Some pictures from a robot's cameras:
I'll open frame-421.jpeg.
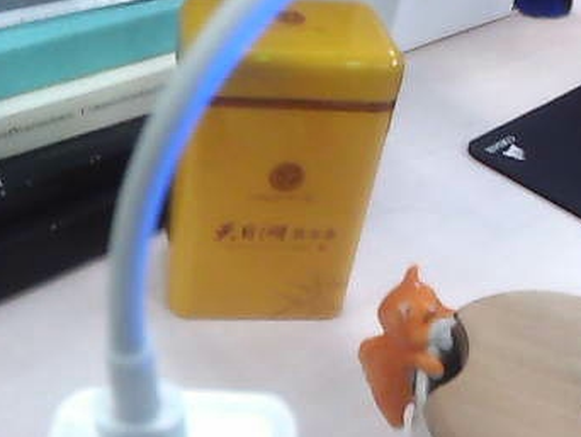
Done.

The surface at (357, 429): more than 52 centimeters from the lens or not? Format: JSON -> {"estimate": false}
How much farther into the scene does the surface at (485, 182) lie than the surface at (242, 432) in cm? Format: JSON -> {"estimate_cm": 37.7}
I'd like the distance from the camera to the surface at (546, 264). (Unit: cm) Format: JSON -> {"estimate_cm": 42.2}
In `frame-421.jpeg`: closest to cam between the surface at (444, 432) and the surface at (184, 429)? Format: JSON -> {"estimate": "surface at (184, 429)"}
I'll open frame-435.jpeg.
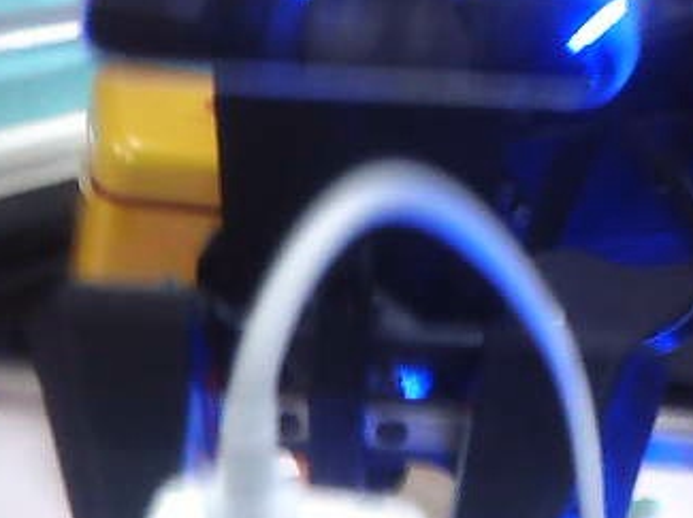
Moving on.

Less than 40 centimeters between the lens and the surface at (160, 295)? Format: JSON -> {"estimate": true}
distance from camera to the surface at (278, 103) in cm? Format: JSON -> {"estimate_cm": 16.8}
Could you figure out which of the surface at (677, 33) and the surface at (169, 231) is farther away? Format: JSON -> {"estimate": "surface at (169, 231)"}
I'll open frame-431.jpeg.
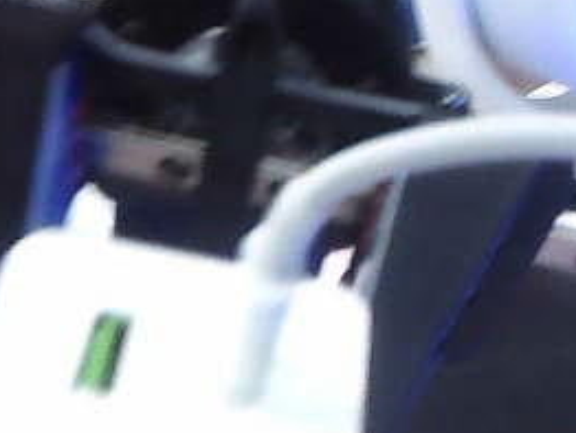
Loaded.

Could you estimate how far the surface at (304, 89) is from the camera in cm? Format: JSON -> {"estimate_cm": 17.6}
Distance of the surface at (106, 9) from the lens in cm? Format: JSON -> {"estimate_cm": 17.9}
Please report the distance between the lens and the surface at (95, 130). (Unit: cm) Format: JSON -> {"estimate_cm": 18.0}
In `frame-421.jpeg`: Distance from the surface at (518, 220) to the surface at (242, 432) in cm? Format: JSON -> {"estimate_cm": 37.7}
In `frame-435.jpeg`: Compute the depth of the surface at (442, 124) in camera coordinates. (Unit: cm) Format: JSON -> {"estimate_cm": 17.1}
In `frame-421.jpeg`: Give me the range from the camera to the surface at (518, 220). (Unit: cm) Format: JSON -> {"estimate_cm": 45.0}
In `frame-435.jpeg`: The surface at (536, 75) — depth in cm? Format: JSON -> {"estimate_cm": 14.1}
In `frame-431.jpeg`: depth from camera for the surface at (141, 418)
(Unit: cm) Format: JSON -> {"estimate_cm": 10.6}
